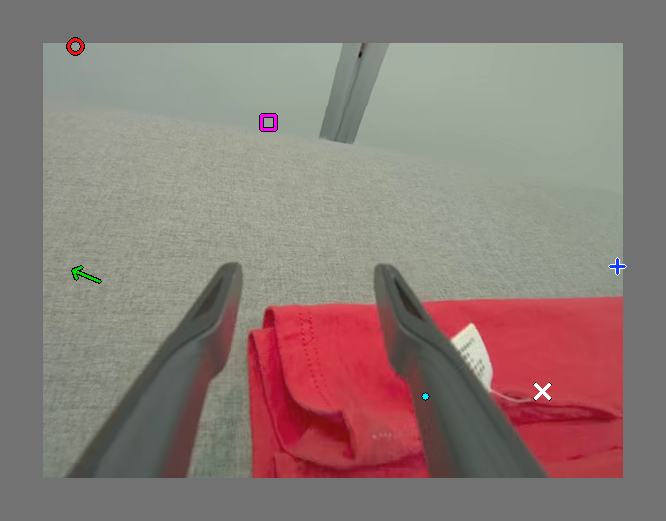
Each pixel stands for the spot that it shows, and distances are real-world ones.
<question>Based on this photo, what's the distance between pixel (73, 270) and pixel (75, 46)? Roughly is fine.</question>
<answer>55 centimetres.</answer>
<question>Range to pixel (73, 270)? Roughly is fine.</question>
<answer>16 centimetres.</answer>
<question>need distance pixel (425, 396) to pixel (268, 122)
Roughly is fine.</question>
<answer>64 centimetres.</answer>
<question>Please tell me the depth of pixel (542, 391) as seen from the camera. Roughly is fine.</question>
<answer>19 centimetres.</answer>
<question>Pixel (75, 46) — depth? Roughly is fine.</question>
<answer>48 centimetres.</answer>
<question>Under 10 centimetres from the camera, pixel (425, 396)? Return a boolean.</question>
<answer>True</answer>
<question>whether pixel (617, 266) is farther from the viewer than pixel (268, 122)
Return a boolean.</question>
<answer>False</answer>
